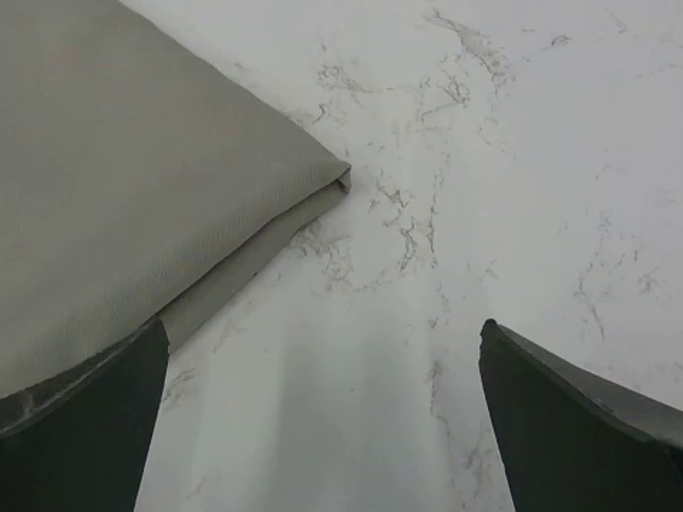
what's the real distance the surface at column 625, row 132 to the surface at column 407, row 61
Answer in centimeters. About 11.8 centimeters.
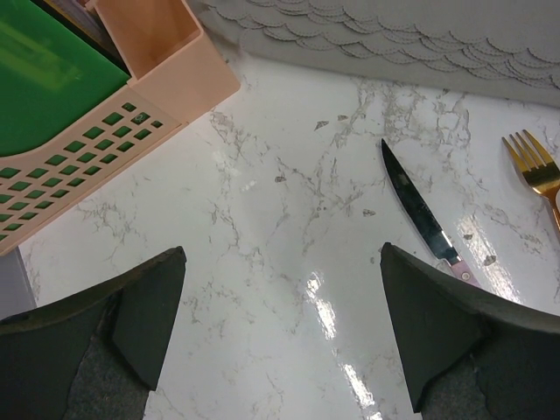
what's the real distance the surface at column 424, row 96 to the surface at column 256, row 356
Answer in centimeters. About 27.5 centimeters.
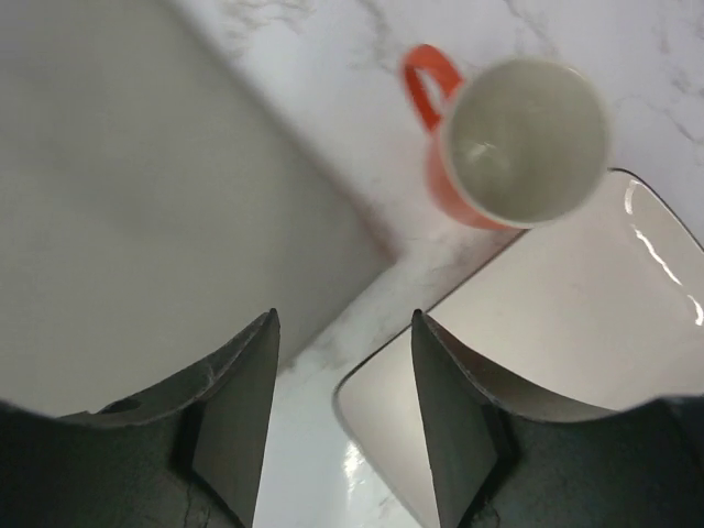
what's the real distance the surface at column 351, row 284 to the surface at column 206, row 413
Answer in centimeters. About 23.3 centimeters.
